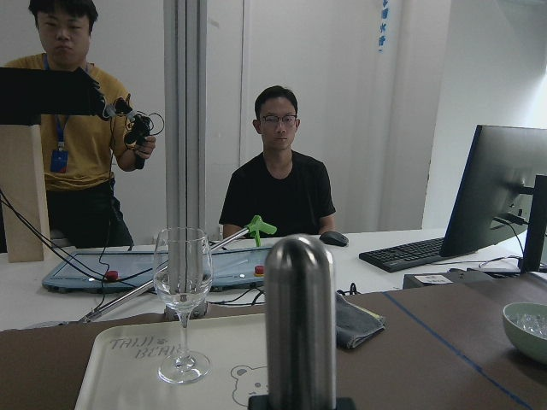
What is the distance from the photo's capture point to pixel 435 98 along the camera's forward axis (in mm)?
2207

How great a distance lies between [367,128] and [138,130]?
181.8cm

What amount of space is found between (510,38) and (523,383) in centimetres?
230.7

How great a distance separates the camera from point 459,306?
77.7cm

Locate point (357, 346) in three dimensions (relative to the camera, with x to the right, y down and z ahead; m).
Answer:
(0.132, 0.220, 0.628)

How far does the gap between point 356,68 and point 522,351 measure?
243.0 centimetres

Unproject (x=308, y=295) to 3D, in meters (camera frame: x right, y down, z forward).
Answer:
(0.010, 0.027, 0.121)

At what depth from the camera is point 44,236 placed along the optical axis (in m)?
1.190

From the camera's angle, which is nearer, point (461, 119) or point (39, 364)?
point (39, 364)

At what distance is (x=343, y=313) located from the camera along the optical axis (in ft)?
2.290

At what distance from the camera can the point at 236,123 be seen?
2592mm

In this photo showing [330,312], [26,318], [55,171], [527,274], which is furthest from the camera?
[55,171]

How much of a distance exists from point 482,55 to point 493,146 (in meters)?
1.626

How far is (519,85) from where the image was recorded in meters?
2.344

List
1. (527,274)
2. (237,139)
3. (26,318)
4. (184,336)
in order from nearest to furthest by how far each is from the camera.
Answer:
(184,336)
(26,318)
(527,274)
(237,139)

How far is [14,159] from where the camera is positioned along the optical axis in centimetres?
110.7

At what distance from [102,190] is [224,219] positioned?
51.4 cm

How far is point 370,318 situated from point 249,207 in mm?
1060

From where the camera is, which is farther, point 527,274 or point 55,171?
point 55,171

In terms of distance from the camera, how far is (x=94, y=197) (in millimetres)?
1570

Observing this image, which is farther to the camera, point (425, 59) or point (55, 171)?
point (425, 59)

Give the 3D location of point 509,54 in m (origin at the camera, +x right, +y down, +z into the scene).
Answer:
(1.352, -0.878, 2.268)

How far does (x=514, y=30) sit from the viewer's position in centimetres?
224.3
